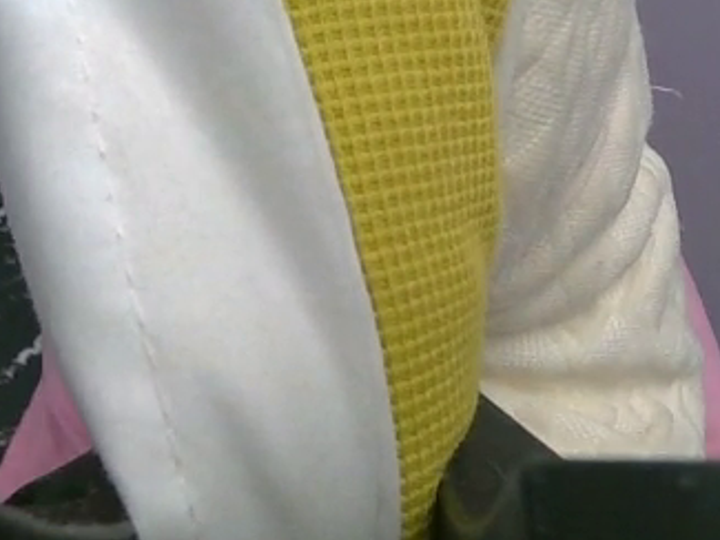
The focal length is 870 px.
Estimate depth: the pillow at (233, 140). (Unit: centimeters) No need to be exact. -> About 7 centimeters from the camera.
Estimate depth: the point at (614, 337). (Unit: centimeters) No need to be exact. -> About 14 centimeters from the camera.
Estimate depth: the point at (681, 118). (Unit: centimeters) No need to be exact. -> About 51 centimeters from the camera.
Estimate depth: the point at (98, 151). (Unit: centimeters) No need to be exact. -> About 7 centimeters from the camera.
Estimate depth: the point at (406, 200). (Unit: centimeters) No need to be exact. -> About 8 centimeters from the camera.
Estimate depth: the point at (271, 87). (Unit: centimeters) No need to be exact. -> About 7 centimeters from the camera.
